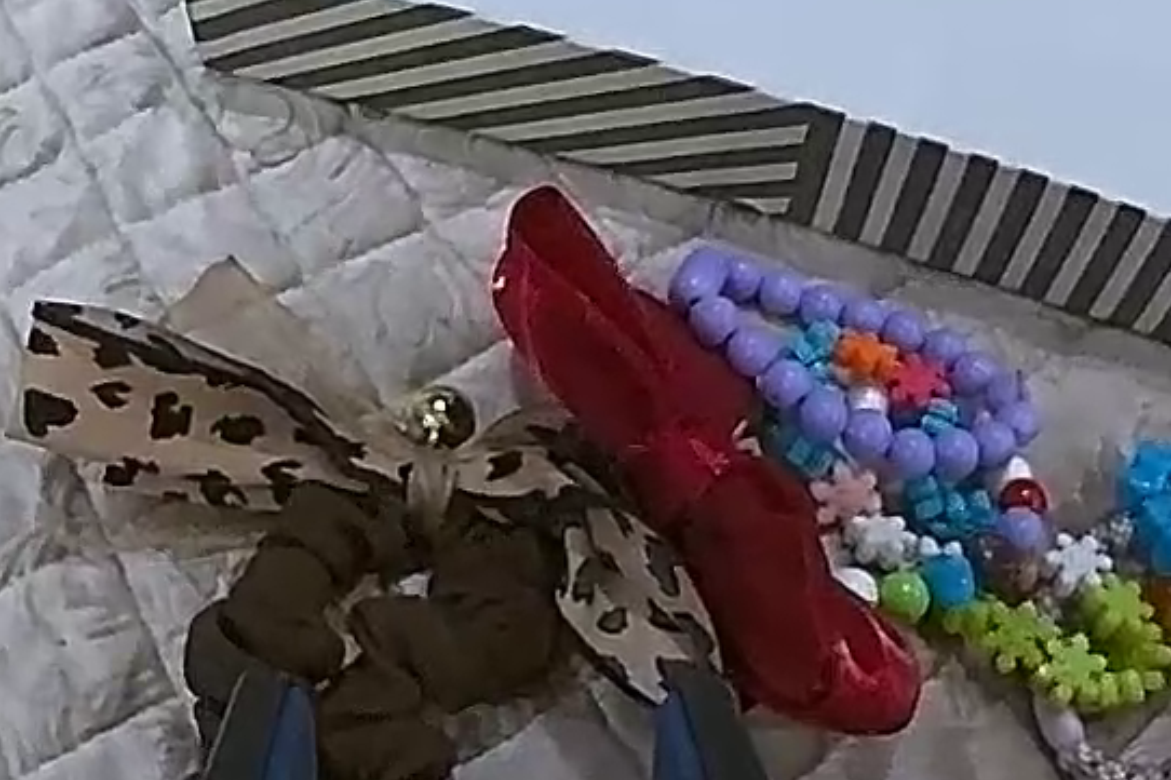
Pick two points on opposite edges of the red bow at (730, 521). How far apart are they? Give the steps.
True size ≈ 9.7 cm
Endpoints: (517, 201), (872, 733)
Apparent size = √((872 - 517)² + (733 - 201)²) = 640 px
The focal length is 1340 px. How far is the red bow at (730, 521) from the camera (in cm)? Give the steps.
Depth = focal length × true size / apparent size = 1340 × 9.7 / 640 = 20.3 cm
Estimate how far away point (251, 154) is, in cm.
30.1
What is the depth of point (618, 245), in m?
0.286
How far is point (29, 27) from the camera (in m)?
0.334
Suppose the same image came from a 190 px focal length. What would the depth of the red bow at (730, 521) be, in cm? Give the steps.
Depth = focal length × true size / apparent size = 190 × 9.7 / 640 = 2.9 cm
